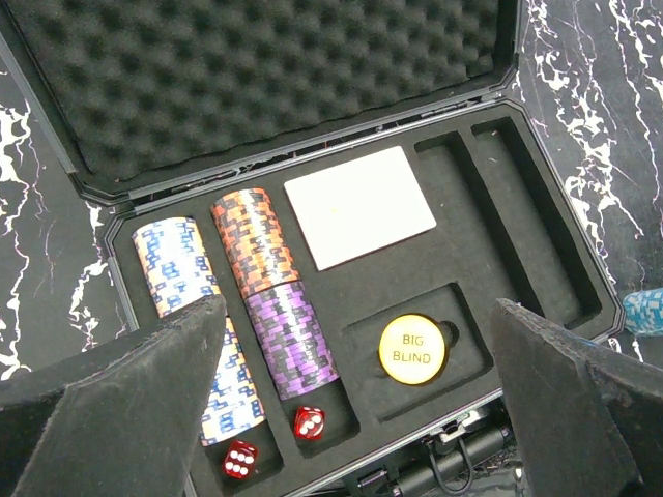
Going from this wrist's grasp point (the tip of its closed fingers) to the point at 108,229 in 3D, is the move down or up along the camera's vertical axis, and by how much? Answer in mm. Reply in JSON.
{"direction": "up", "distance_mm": 31}

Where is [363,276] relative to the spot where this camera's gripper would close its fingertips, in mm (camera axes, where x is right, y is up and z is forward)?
(14, 0, 156)

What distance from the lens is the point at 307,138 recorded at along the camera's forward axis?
331 mm

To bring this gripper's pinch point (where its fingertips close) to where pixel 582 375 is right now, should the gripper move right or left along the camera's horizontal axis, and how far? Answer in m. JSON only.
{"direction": "right", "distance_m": 0.041}

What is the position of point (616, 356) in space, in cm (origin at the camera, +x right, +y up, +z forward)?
(6.0, -2.3, 9.0)

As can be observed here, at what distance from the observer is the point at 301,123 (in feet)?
1.075

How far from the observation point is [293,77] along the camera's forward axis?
1.031ft

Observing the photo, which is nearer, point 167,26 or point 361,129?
point 167,26

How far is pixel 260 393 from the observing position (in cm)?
28.0

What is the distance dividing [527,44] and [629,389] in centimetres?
45.7

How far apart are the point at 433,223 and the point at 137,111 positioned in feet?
0.682

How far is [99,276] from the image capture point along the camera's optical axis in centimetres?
33.5

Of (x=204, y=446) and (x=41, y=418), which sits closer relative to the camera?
(x=41, y=418)

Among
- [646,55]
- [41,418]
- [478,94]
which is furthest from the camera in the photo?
[646,55]

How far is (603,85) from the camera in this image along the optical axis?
17.25 inches

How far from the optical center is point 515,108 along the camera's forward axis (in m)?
0.356

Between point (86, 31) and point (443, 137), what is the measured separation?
244 mm

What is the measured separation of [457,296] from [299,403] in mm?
132

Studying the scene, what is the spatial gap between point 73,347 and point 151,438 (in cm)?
26.3

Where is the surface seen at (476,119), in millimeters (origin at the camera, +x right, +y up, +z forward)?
(115, 102, 348)

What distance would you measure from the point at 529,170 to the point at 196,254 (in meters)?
0.264

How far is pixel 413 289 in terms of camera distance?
1.008ft

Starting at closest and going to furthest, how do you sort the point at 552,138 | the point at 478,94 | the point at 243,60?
1. the point at 243,60
2. the point at 478,94
3. the point at 552,138

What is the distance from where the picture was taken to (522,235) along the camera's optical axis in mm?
331

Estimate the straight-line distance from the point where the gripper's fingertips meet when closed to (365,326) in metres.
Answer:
0.165

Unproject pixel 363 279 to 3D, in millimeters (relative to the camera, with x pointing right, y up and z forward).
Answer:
(22, -21, 305)

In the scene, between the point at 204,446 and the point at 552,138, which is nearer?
the point at 204,446
